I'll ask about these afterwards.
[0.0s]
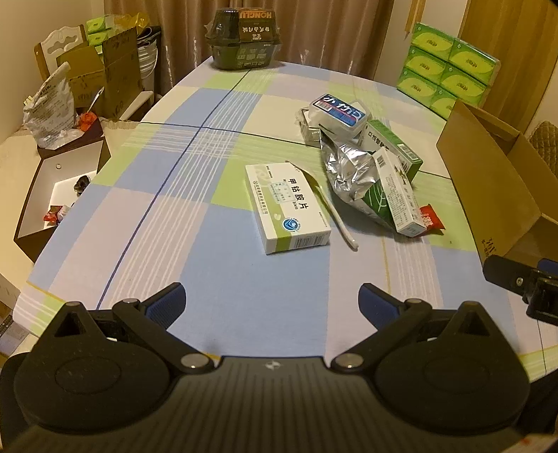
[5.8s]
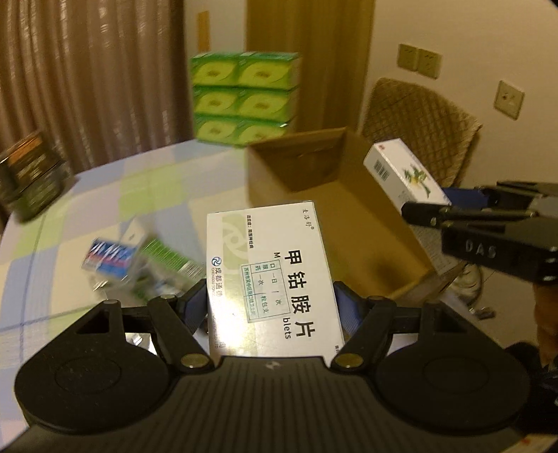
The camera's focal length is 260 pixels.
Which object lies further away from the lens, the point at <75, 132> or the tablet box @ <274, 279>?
The point at <75, 132>.
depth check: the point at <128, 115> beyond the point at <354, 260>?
Yes.
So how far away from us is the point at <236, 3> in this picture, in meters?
About 0.555 m.
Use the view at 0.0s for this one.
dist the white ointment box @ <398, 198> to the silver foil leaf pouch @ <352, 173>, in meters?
About 0.067 m.
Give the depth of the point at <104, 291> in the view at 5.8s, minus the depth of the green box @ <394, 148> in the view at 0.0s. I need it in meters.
-0.067 m.
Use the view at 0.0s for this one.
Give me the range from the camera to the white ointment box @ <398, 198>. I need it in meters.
About 0.304 m.
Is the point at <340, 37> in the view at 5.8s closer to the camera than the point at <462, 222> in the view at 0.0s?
No.
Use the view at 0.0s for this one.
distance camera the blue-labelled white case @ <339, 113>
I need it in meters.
About 0.376 m.
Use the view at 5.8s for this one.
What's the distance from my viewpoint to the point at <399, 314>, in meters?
About 0.088 m.
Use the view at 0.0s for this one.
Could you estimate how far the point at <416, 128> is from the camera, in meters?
About 0.537 m.
